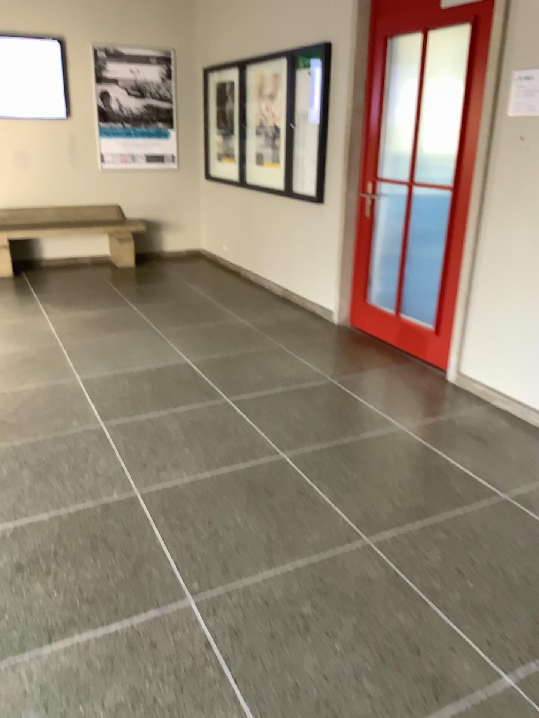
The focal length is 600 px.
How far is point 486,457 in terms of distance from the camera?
283 centimetres

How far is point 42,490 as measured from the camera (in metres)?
2.52

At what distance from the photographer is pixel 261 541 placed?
7.32 feet

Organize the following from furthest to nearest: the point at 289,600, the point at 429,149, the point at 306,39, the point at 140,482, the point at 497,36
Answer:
the point at 306,39, the point at 429,149, the point at 497,36, the point at 140,482, the point at 289,600

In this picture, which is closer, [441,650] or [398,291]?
[441,650]

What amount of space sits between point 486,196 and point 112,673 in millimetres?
2821

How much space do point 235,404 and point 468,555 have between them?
1.55 metres

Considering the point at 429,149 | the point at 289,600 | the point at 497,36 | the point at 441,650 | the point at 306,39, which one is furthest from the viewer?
the point at 306,39

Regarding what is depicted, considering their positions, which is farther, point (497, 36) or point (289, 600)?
point (497, 36)

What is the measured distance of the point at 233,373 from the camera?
148 inches

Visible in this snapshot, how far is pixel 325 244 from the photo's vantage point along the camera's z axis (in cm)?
472

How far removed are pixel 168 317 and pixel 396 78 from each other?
2.38m

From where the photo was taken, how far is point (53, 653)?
1751mm

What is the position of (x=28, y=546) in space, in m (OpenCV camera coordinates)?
(-0.88, 0.69, 2.19)

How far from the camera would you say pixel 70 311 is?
4938 millimetres

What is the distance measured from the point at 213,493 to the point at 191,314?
259 centimetres

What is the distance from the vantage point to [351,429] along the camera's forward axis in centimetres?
309

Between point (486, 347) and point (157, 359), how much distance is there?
2034 millimetres

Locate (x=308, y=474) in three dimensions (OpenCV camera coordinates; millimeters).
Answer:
(169, 520, 2680)

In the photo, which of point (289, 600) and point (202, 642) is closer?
point (202, 642)

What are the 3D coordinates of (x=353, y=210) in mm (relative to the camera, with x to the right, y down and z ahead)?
(600, -1059, 4363)

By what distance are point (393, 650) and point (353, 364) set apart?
91.5 inches

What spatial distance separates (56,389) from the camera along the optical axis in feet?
11.4
